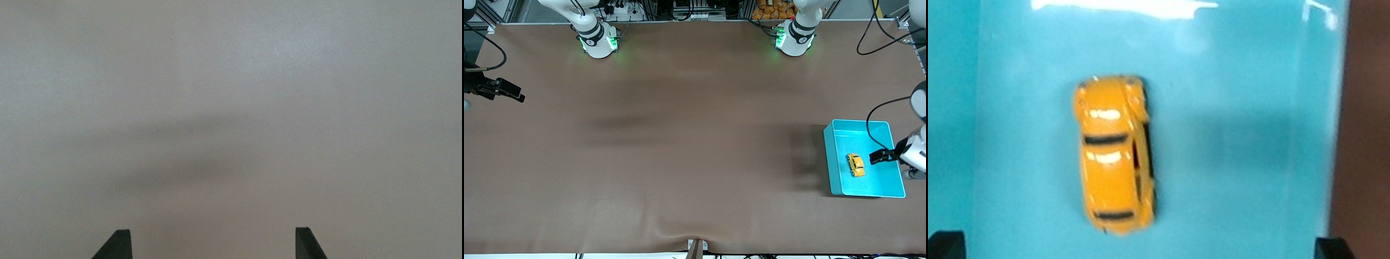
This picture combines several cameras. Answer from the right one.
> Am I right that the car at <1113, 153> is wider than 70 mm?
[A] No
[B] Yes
A
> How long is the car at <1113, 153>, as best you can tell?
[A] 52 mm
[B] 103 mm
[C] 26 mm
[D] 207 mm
B
